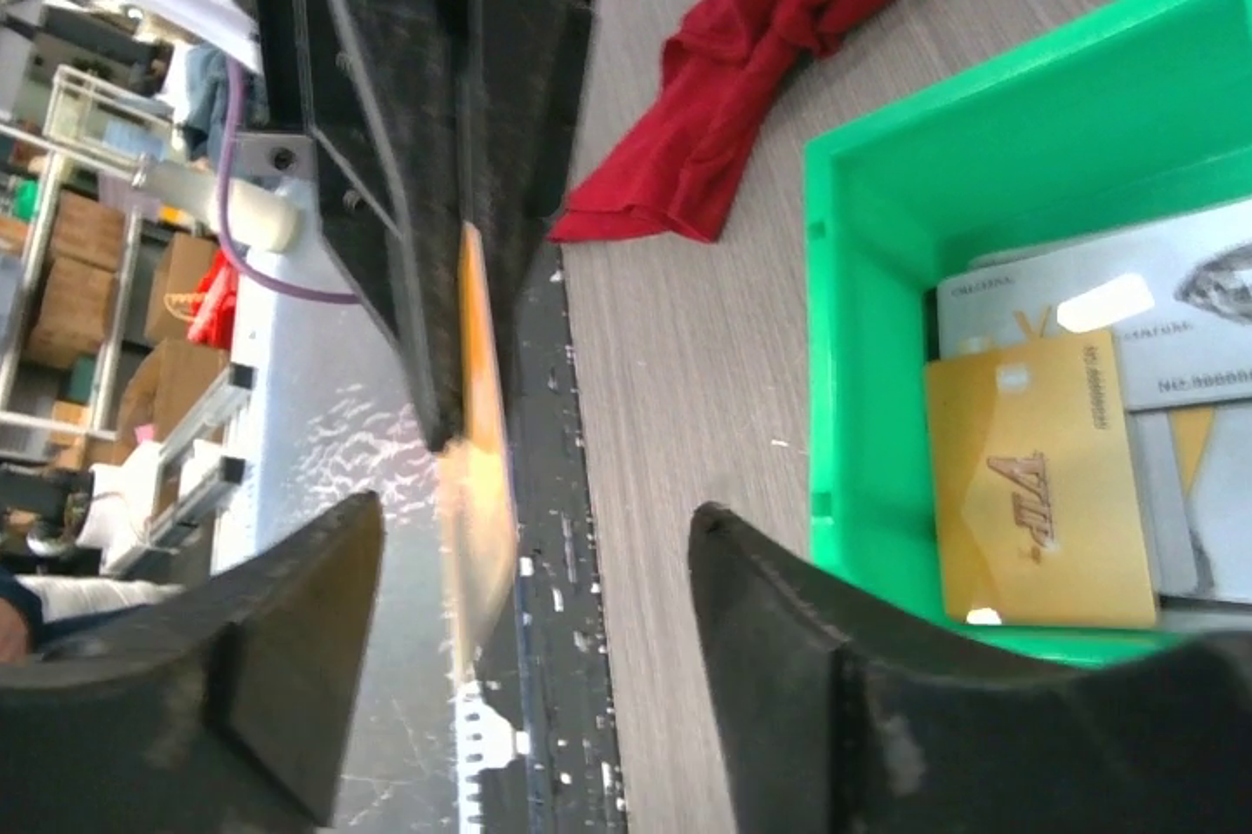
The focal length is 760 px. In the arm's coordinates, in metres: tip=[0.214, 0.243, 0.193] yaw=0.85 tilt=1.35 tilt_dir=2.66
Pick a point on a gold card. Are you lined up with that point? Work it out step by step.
Gold card: pixel (1045, 555)
Spot straight below the gripper: (913, 603)
Offset right in the picture ≈ 0.051 m
Offset up in the picture ≈ 0.005 m
Picture right, in the arm's axes = (cos(yaw), sin(yaw)) = (cos(0.85), sin(0.85)) = (0.660, 0.751)
Picture up, in the arm's axes = (-sin(yaw), cos(yaw)) = (-0.751, 0.660)
Move = offset right × picture right + offset up × picture up = 0.051 × (0.660, 0.751) + 0.005 × (-0.751, 0.660) = (0.030, 0.042) m
Goal = tip + move = (0.214, 0.243) + (0.030, 0.042) = (0.244, 0.285) m
Length of the move = √(0.030² + 0.042²) = 0.052 m
Lined up (within 0.02 m)? 0.052 ≥ 0.02, so no
